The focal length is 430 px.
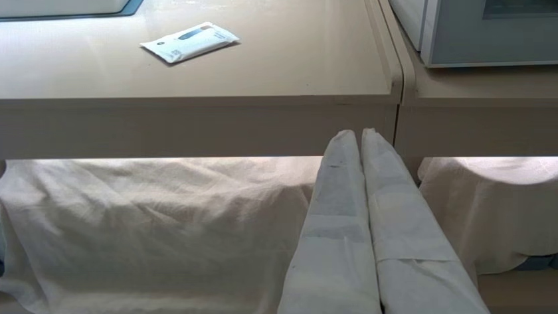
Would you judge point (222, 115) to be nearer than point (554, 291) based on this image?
Yes

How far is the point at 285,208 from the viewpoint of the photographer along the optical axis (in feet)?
2.766

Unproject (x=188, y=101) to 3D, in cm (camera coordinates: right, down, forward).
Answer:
(-11.6, -7.1, 57.5)

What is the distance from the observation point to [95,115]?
59.8 centimetres

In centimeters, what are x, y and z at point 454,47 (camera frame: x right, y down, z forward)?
(23.2, -14.5, 55.8)

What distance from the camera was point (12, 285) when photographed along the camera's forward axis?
3.109 ft

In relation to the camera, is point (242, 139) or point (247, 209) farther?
point (247, 209)

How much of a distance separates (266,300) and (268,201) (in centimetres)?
20.7

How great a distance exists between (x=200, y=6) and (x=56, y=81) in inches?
12.95

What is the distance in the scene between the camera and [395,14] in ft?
2.426

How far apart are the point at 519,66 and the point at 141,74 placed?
53.7 centimetres

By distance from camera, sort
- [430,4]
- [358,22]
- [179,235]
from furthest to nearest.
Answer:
[179,235] > [358,22] > [430,4]

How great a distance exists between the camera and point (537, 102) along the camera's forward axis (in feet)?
1.748

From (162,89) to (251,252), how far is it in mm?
411

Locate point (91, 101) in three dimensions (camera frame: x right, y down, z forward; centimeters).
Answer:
(-24.1, -7.1, 58.6)

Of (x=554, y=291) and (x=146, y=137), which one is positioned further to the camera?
(x=554, y=291)

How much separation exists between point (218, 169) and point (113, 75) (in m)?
0.343

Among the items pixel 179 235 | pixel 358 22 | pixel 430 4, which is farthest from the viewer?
pixel 179 235

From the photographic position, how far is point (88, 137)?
622mm

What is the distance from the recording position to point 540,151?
0.588 metres

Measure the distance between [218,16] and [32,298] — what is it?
27.36 inches

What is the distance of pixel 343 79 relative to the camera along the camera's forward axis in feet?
1.923

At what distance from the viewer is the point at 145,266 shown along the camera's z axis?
91.5 centimetres
